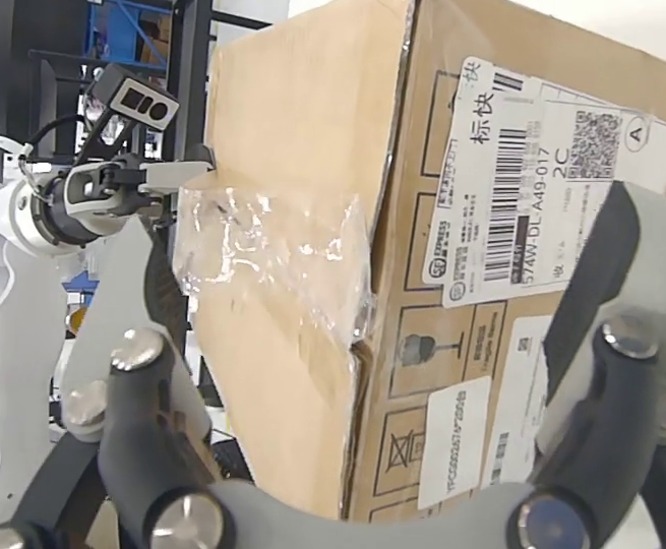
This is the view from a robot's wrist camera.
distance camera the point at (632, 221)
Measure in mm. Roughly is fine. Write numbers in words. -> Eighty-eight millimetres
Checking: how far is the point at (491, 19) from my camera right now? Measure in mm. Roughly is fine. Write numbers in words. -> One hundred forty-five millimetres
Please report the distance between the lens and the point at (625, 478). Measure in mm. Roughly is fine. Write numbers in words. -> Sixty-eight millimetres
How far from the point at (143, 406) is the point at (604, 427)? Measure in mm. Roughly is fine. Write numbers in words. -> Sixty-eight millimetres
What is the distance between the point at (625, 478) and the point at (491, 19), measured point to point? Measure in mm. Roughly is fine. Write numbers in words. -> One hundred thirty-four millimetres
